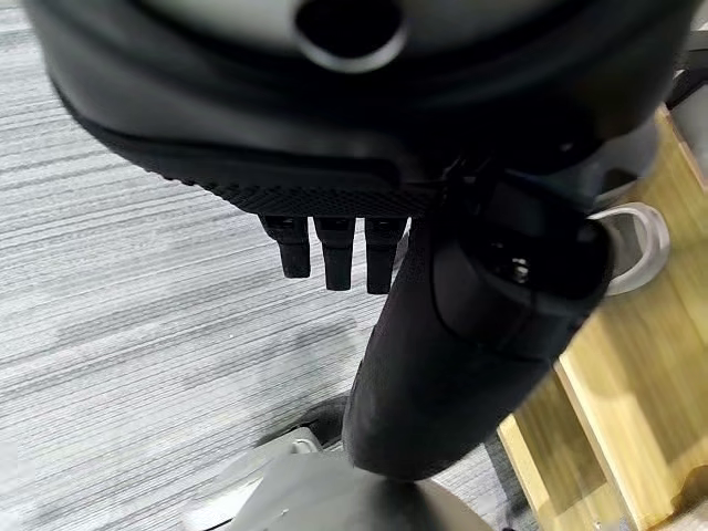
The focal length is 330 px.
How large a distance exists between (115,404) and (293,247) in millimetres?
526

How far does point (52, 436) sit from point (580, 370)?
27.56 inches

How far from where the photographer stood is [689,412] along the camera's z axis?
40.6cm

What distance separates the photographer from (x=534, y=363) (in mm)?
66

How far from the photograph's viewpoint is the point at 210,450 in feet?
1.669

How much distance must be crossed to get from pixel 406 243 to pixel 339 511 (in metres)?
0.126

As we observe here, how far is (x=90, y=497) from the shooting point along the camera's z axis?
18.25 inches

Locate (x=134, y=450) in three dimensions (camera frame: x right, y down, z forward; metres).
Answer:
(-0.344, 0.250, 0.488)

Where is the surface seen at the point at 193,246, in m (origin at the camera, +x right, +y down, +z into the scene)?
(-0.302, -0.054, 0.570)

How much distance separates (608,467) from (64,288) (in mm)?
764

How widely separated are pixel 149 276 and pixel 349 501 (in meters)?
0.532

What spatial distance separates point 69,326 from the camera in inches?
19.83

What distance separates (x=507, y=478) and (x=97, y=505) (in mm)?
645

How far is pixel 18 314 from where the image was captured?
1.614 feet

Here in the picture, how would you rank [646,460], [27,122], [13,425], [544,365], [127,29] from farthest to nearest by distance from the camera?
[27,122] → [13,425] → [646,460] → [544,365] → [127,29]

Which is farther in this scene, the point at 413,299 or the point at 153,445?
the point at 153,445

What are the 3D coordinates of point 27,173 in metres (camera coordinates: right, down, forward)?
(-0.558, -0.169, 0.538)

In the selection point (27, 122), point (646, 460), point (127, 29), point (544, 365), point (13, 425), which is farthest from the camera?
point (27, 122)

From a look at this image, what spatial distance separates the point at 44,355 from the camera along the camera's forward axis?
489 millimetres

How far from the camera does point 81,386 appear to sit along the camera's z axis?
1.610ft

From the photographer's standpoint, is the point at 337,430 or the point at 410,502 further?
the point at 337,430

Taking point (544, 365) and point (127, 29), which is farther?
point (544, 365)

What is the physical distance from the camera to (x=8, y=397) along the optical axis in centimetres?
46.7
